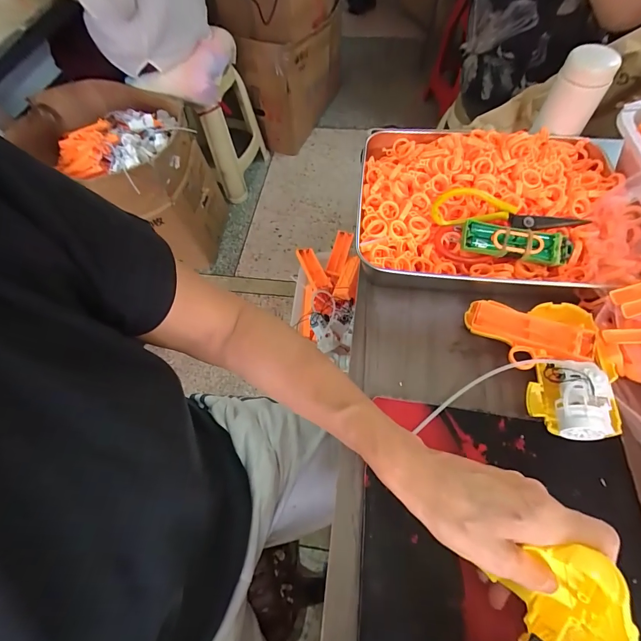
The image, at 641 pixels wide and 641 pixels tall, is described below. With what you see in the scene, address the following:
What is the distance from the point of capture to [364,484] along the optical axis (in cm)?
33.1

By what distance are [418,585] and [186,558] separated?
18.3 cm

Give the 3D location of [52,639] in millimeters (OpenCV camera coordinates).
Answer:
(-127, 151, 179)

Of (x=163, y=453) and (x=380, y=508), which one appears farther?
(x=380, y=508)

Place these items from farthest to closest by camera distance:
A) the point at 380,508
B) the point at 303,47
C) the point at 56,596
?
1. the point at 303,47
2. the point at 380,508
3. the point at 56,596

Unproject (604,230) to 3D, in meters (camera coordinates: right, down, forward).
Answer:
(0.306, -0.097, 0.390)

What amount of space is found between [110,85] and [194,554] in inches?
57.22

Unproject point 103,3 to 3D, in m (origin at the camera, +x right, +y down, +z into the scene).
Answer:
(-0.557, -0.815, 0.910)

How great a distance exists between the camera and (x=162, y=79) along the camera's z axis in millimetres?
1130

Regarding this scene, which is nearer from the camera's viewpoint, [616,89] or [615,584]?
[615,584]

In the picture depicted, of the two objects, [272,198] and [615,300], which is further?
[272,198]

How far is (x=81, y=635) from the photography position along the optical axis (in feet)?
0.635

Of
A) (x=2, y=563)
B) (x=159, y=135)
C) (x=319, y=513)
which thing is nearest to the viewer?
(x=2, y=563)

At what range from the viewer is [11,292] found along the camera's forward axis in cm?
17.0

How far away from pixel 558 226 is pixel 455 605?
0.383 metres

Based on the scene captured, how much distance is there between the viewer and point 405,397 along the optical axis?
0.371 metres

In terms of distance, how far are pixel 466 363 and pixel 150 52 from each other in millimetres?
1263

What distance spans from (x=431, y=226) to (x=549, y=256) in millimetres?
127

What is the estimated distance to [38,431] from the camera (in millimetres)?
172

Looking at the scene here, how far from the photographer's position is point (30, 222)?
7.11 inches

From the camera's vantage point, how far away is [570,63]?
0.424 m

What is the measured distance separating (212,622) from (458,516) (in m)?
0.289

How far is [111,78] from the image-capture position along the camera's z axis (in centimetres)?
116.2
